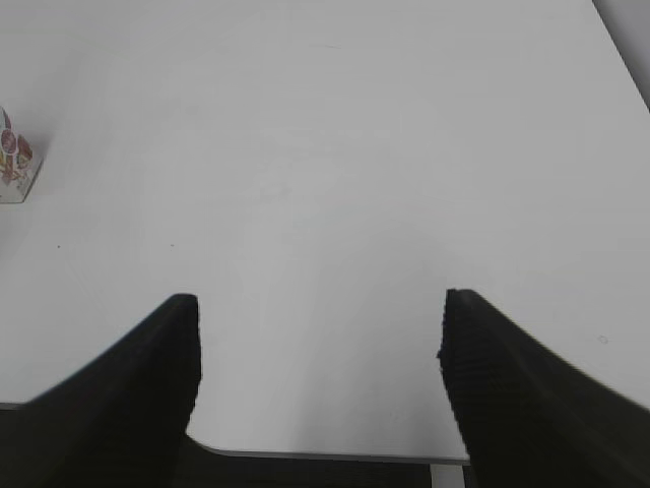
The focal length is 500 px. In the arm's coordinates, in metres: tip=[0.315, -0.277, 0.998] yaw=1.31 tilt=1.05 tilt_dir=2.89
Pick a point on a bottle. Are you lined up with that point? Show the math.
Bottle: at (13, 162)
Going straight down, the gripper lands at: (325, 484)
Gap right in the picture: about -0.244 m
Gap up in the picture: about 0.231 m
Picture right, in the arm's axes = (cos(yaw), sin(yaw)) = (cos(1.31), sin(1.31)) = (0.258, 0.966)
Picture up, in the arm's axes = (-sin(yaw), cos(yaw)) = (-0.966, 0.258)
Move = gap right * picture right + gap up * picture up = -0.244 * (0.258, 0.966) + 0.231 * (-0.966, 0.258) = (-0.286, -0.176) m
New position = tip + move = (0.315, -0.277) + (-0.286, -0.176) = (0.029, -0.453) m
Distance to move = sqrt((-0.286)^2 + (-0.176)^2) = 0.336 m
Lined up (within 0.02 m)? 0.336 >= 0.02, so no
